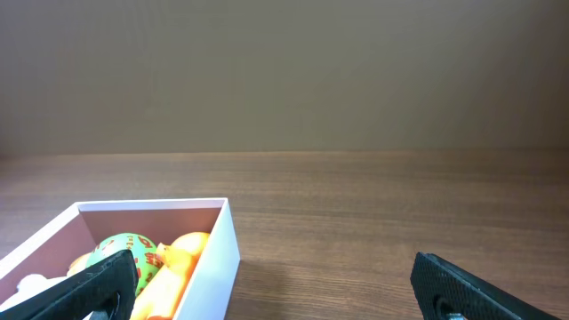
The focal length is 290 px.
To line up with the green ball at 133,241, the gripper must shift left.
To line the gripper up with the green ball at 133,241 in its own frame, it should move 0.14 meters to the left and 0.11 meters down.
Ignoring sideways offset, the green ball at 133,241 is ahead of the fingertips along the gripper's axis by 0.14 meters.
